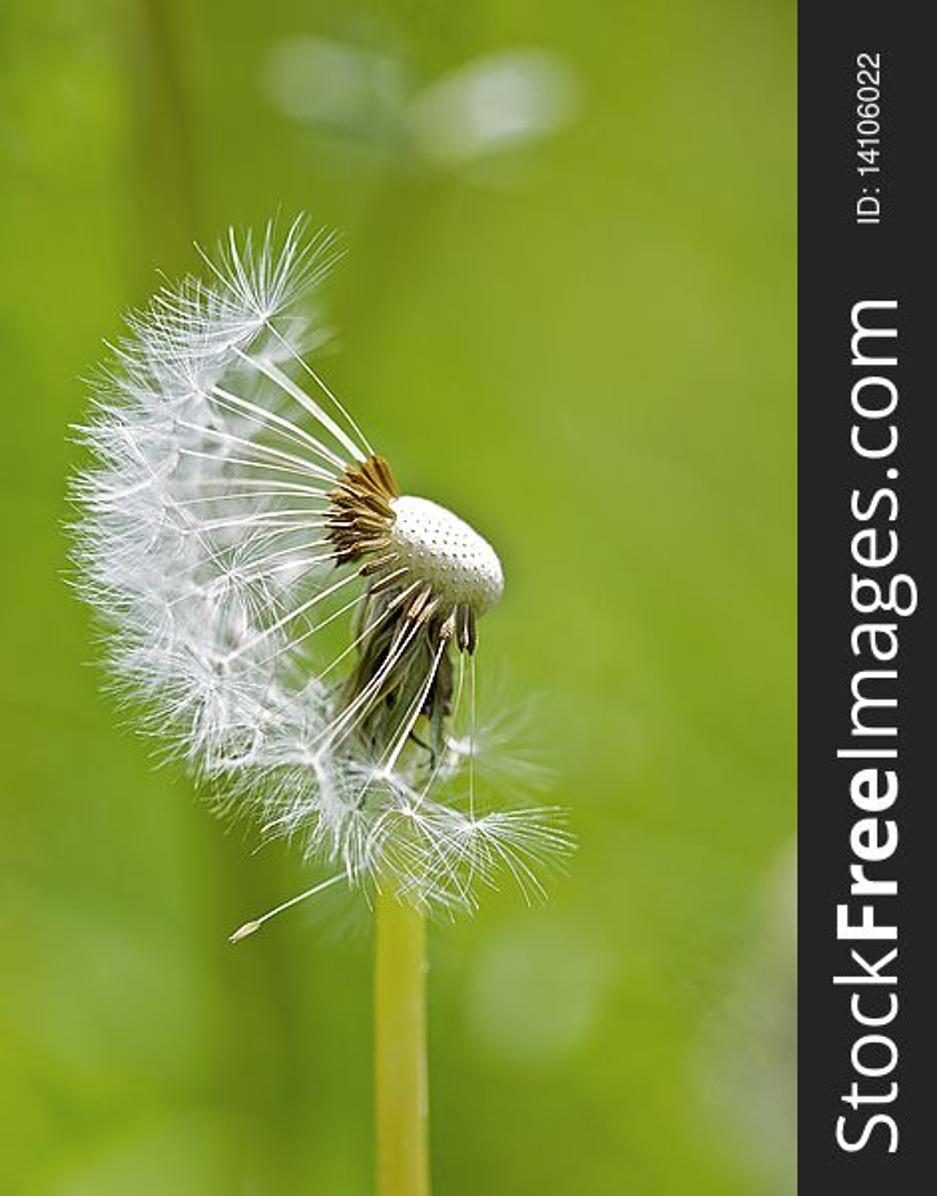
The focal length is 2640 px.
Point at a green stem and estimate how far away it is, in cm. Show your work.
Location: (399, 1049)
Edge pixels: (399, 901), (403, 1193)
Size in pixels = √((403 − 399)² + (1193 − 901)²) = 292 px
True size ≈ 1.9 cm
Distance = focal length × true size / size in pixels = 2640 × 1.9 / 292 = 17.2 cm
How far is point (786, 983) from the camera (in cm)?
25.0
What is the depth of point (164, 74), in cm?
22.9
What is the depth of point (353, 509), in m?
0.178
